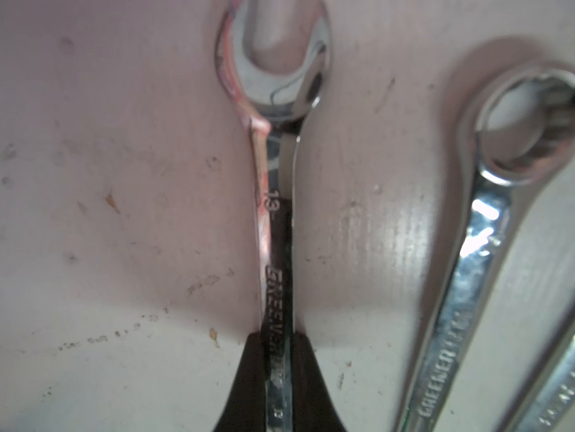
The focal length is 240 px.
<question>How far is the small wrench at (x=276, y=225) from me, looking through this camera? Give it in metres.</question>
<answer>0.072 m</answer>
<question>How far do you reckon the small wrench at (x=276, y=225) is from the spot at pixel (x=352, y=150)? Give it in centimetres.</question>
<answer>2.9 cm</answer>
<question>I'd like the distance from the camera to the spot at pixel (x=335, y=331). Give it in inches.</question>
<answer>3.6 in</answer>
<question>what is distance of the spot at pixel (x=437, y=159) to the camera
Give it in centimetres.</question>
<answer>6.2 cm</answer>
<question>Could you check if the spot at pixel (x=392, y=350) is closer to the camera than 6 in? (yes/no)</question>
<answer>Yes</answer>
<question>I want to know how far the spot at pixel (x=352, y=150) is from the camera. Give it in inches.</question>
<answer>2.5 in</answer>
